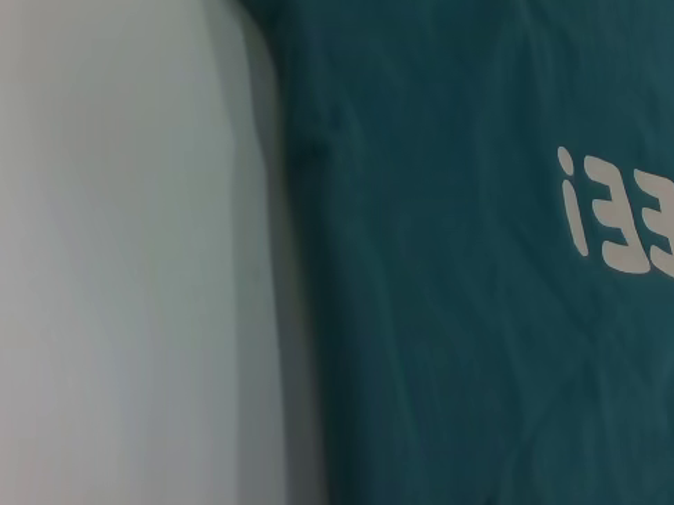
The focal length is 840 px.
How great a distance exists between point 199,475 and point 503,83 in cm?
22.0

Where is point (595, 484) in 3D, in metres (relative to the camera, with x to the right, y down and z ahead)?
(0.092, 0.083, 0.309)

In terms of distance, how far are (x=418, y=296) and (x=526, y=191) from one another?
3.60 inches

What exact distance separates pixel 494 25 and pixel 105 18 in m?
0.189

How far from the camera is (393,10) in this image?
12.91 inches

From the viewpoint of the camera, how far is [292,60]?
0.916ft

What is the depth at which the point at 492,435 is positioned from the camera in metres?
0.281

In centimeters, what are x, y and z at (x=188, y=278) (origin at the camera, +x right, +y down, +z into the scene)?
(-4.1, 0.7, 23.3)

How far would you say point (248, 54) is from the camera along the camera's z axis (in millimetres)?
277

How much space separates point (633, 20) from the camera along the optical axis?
469 mm

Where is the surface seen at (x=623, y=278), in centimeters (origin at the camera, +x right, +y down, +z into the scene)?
(12.2, 1.1, 36.8)

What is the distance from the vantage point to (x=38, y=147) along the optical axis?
0.712ft

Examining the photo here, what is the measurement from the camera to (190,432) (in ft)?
0.715

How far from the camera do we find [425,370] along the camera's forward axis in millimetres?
269

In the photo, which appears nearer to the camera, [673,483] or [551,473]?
[551,473]

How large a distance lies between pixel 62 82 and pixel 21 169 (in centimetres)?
3.1

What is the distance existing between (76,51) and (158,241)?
0.058 meters

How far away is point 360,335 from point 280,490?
2.04 inches

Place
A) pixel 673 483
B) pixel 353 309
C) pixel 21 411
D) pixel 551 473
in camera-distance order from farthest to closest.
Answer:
pixel 673 483 → pixel 551 473 → pixel 353 309 → pixel 21 411

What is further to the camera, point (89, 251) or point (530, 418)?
point (530, 418)

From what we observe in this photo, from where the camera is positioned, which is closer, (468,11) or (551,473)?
(551,473)

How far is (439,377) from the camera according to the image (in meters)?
0.272

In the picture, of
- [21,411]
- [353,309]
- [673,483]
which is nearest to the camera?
[21,411]
